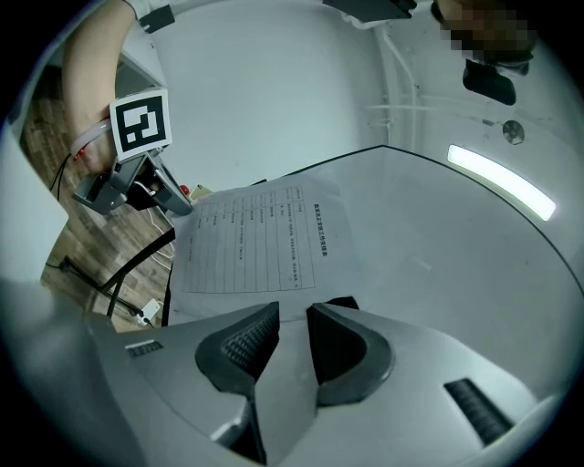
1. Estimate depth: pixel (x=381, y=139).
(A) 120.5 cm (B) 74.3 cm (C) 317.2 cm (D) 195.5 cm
(D) 195.5 cm
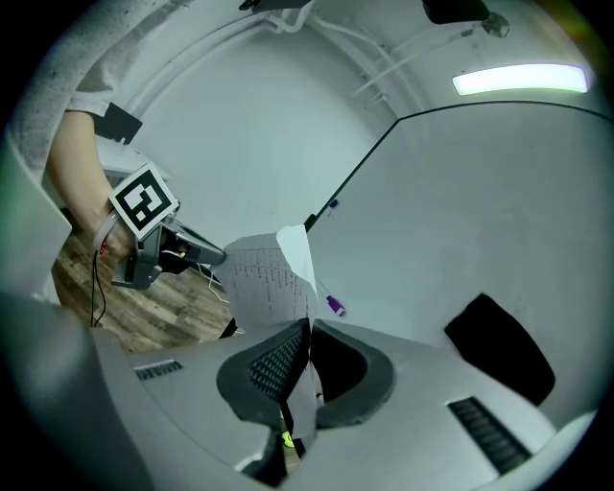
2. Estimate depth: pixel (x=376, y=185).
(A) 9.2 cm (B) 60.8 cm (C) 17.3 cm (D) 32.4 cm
(D) 32.4 cm
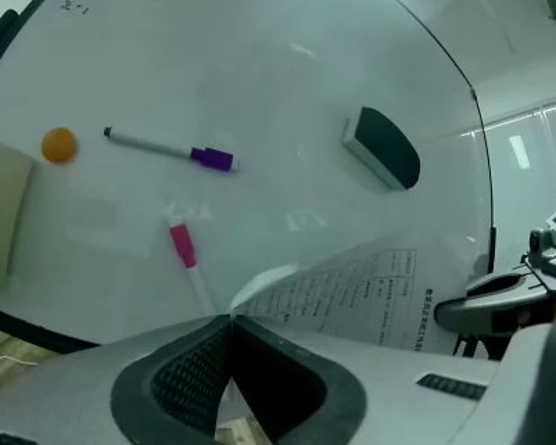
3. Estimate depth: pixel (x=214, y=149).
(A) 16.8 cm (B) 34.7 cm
(A) 16.8 cm
